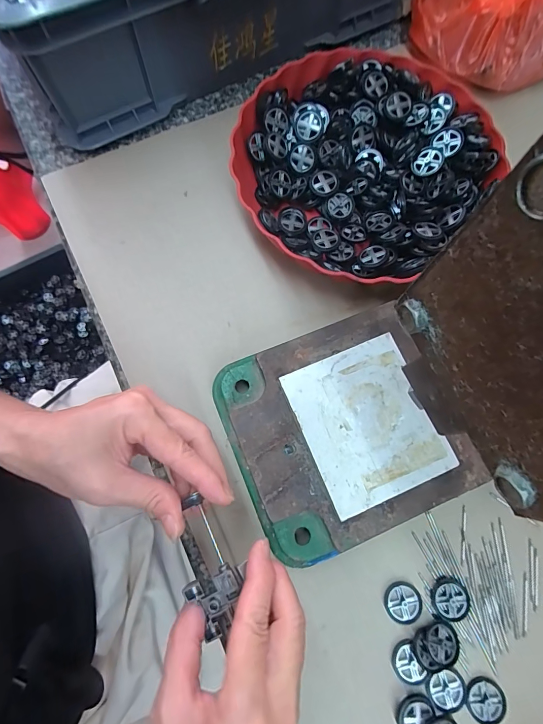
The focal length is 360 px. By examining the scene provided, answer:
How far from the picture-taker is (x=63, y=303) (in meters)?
0.996

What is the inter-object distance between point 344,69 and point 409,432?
0.348 metres

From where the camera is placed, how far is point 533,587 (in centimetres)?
28.2

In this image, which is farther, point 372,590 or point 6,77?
point 6,77

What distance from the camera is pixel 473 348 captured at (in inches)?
3.80

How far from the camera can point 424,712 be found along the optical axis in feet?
0.837

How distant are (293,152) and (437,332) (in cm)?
30.9

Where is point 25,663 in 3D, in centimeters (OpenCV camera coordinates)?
(-15.9, 19.5, 23.5)

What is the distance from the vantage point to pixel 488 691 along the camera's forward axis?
26.1cm

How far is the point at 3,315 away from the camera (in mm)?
1005

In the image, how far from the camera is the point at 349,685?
0.261 meters

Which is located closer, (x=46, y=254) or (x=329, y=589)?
(x=329, y=589)

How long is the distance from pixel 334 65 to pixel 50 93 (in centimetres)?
26.2

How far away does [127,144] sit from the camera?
0.376m

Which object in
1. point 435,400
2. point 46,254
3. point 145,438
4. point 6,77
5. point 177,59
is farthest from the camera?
point 46,254

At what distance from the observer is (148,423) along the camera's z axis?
0.207 metres

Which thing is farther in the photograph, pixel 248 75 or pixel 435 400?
pixel 248 75

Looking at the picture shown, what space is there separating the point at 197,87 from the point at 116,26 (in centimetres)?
10.9

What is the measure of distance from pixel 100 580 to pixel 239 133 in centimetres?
43.7

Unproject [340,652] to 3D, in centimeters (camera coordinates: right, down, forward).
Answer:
(5.0, 21.3, 26.6)

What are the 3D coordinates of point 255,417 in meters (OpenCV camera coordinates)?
(-0.012, 0.041, 0.269)

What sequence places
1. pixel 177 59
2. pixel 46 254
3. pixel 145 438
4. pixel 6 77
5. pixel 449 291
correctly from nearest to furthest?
pixel 449 291
pixel 145 438
pixel 177 59
pixel 6 77
pixel 46 254

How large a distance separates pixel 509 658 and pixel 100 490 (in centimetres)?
31.7
